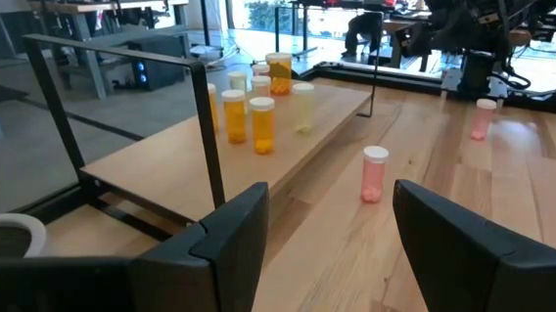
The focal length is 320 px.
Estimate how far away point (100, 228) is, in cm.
31.8
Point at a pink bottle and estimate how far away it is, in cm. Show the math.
Pixel: (374, 173)
Opposite edges: (372, 203), (375, 146)
Apparent size = sqrt((375 - 372)^2 + (203 - 146)^2) = 57 px
Real size ≈ 6.6 cm
Depth = focal length * real size / apparent size = 320 * 6.6 / 57 = 37.1 cm
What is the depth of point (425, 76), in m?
0.743
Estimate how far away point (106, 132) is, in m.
2.463
